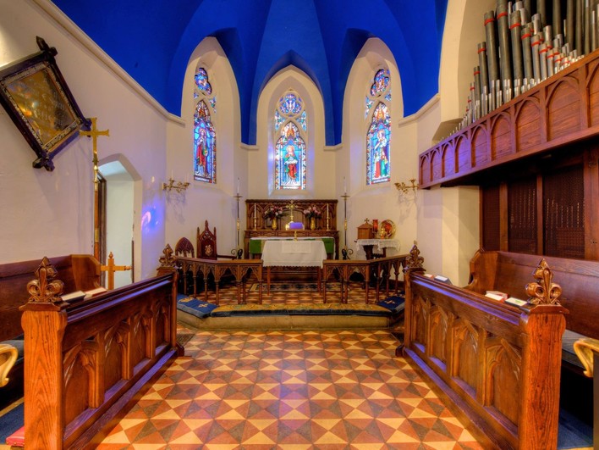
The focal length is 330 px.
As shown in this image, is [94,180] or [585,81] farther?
[94,180]

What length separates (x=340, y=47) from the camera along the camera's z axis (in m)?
9.26

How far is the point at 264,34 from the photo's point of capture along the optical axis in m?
9.73

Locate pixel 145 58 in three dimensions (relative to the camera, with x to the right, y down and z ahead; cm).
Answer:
(-286, -308, 611)

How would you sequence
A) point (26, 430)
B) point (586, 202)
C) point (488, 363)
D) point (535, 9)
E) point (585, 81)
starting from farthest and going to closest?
1. point (535, 9)
2. point (586, 202)
3. point (585, 81)
4. point (488, 363)
5. point (26, 430)

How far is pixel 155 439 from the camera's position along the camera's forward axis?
7.85 ft

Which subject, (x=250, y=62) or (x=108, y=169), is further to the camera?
(x=250, y=62)

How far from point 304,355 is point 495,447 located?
220 centimetres

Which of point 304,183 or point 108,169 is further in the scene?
point 304,183

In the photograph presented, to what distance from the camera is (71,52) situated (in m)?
4.23

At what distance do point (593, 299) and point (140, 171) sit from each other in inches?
261

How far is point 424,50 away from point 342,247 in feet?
18.4

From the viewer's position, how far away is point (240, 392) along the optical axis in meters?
3.09

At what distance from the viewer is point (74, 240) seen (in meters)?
4.33

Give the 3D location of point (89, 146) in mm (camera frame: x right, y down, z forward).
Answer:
(-2950, -1102, 4609)

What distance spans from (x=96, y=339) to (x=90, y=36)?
14.0 ft

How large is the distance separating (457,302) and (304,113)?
31.8 feet

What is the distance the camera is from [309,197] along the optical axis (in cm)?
1096

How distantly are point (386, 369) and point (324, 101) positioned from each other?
894cm

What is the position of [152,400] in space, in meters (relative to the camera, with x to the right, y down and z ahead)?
(-1.32, 1.58, 2.96)

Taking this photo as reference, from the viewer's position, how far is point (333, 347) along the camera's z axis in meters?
4.26

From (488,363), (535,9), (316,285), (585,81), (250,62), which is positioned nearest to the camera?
(488,363)

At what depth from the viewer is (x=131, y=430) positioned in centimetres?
252
